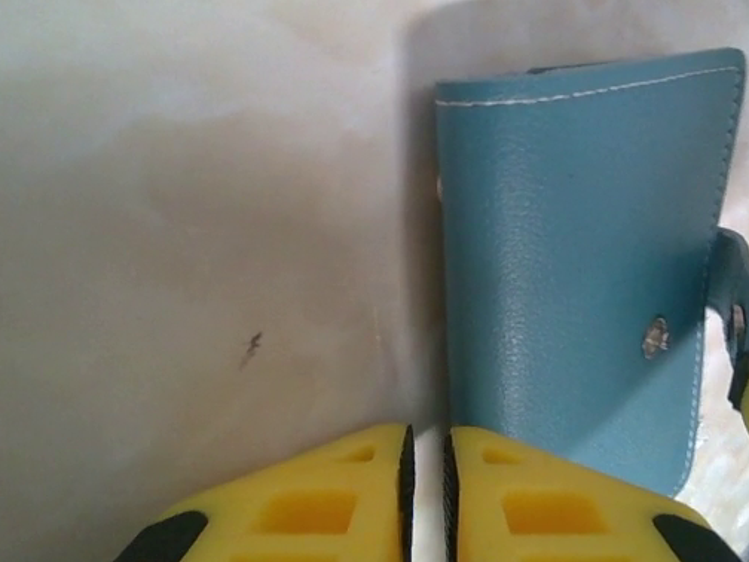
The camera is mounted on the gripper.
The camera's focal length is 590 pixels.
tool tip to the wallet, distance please 4.1 centimeters.
